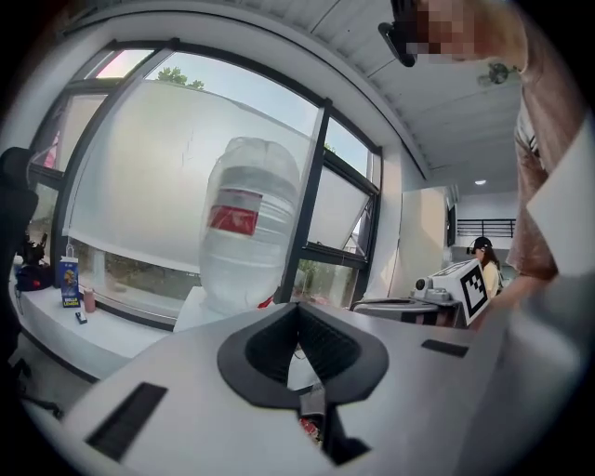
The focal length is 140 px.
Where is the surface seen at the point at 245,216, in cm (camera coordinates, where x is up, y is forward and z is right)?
(4.4, 29.8, -11.2)

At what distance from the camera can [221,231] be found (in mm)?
294

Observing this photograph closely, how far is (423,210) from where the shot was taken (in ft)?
3.300

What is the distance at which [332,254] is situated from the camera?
1.117 m

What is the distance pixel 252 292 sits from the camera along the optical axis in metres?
0.317

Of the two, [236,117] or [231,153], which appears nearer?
[231,153]

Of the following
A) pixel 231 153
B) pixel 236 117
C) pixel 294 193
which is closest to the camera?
pixel 231 153

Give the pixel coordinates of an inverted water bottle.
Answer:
(248, 229)

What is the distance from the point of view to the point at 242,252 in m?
0.299

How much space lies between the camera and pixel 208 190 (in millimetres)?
321

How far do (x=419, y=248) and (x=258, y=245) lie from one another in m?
1.334

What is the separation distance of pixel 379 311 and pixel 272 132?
118.6 centimetres

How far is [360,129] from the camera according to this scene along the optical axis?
1.348 meters

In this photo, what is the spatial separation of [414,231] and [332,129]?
4.170ft

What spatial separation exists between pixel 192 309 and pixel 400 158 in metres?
2.057

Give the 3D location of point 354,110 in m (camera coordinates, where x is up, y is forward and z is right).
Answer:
(1.315, 1.110, 0.605)

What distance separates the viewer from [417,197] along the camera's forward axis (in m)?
1.065

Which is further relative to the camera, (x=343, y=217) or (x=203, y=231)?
(x=343, y=217)
